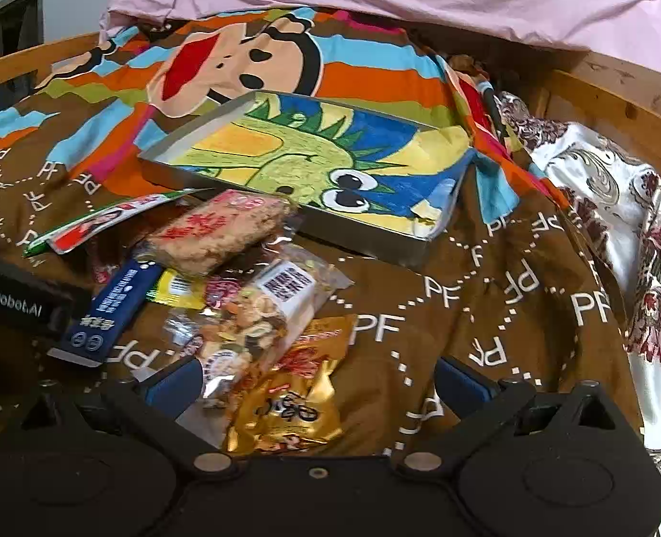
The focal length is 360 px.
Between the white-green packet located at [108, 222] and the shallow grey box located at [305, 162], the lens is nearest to the white-green packet.
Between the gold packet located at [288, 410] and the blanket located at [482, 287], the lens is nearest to the gold packet.
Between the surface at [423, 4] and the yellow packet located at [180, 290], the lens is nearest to the yellow packet located at [180, 290].
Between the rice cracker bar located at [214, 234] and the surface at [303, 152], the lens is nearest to the rice cracker bar located at [214, 234].
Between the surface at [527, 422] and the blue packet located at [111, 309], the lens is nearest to the surface at [527, 422].
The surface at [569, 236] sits 25.0 centimeters from the camera.
